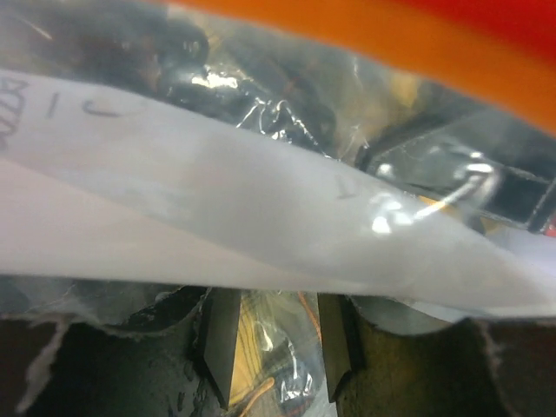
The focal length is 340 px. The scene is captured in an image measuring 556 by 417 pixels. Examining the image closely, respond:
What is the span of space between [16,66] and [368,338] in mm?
130

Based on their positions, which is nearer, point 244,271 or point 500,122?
point 244,271

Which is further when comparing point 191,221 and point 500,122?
point 500,122

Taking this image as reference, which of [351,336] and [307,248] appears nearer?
[351,336]

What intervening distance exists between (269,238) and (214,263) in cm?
1.8

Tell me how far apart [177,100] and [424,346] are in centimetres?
13.0

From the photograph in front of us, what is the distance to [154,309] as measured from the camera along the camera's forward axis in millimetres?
82

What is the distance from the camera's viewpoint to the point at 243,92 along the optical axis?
0.153 m

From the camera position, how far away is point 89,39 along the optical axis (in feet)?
0.387

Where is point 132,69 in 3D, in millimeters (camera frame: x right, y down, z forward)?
(-58, -53, 128)

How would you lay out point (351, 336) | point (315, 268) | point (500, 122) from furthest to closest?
1. point (500, 122)
2. point (315, 268)
3. point (351, 336)

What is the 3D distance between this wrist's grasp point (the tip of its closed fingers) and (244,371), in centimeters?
6.2

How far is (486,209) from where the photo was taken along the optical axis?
0.148m

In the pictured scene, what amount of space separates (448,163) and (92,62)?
5.76 inches

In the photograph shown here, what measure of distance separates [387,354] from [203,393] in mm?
46

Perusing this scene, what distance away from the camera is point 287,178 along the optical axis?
10.5cm

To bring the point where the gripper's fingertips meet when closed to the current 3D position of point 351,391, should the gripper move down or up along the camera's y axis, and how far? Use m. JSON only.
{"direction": "down", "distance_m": 0.021}

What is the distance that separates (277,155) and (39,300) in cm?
9.0

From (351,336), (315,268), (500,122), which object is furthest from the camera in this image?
(500,122)

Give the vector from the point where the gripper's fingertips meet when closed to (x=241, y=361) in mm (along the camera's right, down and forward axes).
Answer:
(-17, 54, 11)

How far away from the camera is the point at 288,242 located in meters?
0.100

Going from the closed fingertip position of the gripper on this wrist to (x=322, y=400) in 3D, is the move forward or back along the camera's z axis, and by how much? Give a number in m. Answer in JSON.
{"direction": "forward", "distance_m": 0.059}

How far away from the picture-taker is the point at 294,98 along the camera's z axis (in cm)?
16.5

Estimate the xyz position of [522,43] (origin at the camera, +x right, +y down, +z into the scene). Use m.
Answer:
(0.110, -0.076, 0.154)

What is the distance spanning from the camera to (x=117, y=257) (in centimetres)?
8.1

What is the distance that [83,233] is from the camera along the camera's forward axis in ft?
0.263

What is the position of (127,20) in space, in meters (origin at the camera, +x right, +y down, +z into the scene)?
(-0.058, -0.069, 0.124)
